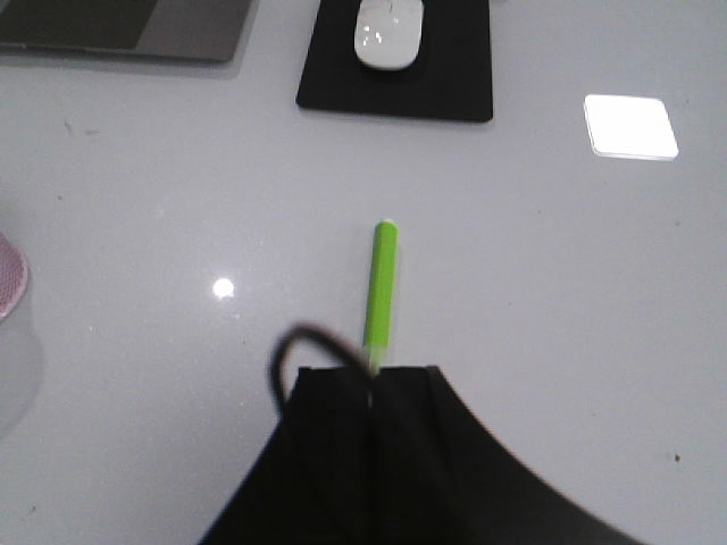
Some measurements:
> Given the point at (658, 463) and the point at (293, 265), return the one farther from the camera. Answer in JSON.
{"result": "point at (293, 265)"}
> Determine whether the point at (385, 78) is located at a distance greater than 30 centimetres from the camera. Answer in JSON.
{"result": true}
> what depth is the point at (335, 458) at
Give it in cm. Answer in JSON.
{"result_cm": 8.8}
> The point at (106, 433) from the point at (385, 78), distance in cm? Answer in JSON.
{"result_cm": 34.5}
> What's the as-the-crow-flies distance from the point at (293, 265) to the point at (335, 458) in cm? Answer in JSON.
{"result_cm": 29.5}
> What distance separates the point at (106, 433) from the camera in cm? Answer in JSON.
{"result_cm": 31.5}
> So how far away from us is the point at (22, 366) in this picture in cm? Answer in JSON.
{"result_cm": 33.5}
